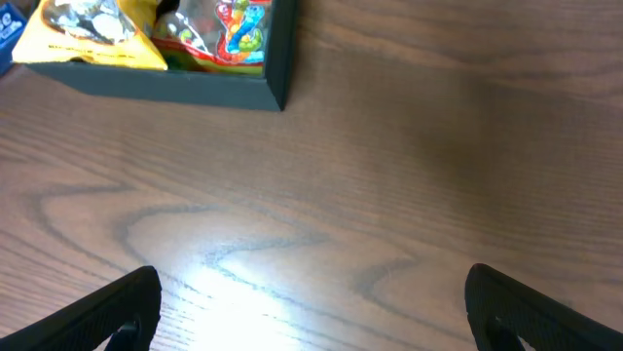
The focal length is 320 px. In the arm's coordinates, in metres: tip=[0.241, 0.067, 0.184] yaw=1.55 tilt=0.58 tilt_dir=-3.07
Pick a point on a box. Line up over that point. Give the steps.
Box: pixel (221, 89)
Spot straight below the gripper: (322, 245)
Offset right in the picture ≈ -0.080 m
Offset up in the picture ≈ 0.124 m
Picture right, in the arm's axes = (cos(yaw), sin(yaw)) = (cos(1.55), sin(1.55)) = (0.021, 1.000)
Picture up, in the arm's axes = (-sin(yaw), cos(yaw)) = (-1.000, 0.021)
Move = offset right × picture right + offset up × picture up = -0.080 × (0.021, 1.000) + 0.124 × (-1.000, 0.021) = (-0.126, -0.077) m
Target = tip + move = (0.241, 0.067) + (-0.126, -0.077) = (0.115, -0.010) m
Distance to move = √((-0.126)² + (-0.077)²) = 0.148 m
Lined up before the move (within 0.02 m)? 0.148 ≥ 0.02, so no
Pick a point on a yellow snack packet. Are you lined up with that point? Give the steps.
Yellow snack packet: pixel (95, 30)
Spot straight below the gripper: (322, 245)
Offset right in the picture ≈ -0.172 m
Offset up in the picture ≈ 0.163 m
Picture right, in the arm's axes = (cos(yaw), sin(yaw)) = (cos(1.55), sin(1.55)) = (0.021, 1.000)
Picture up, in the arm's axes = (-sin(yaw), cos(yaw)) = (-1.000, 0.021)
Move = offset right × picture right + offset up × picture up = -0.172 × (0.021, 1.000) + 0.163 × (-1.000, 0.021) = (-0.167, -0.169) m
Target = tip + move = (0.241, 0.067) + (-0.167, -0.169) = (0.074, -0.102) m
Distance to move = √((-0.167)² + (-0.169)²) = 0.238 m
Lined up (within 0.02 m)? 0.238 ≥ 0.02, so no
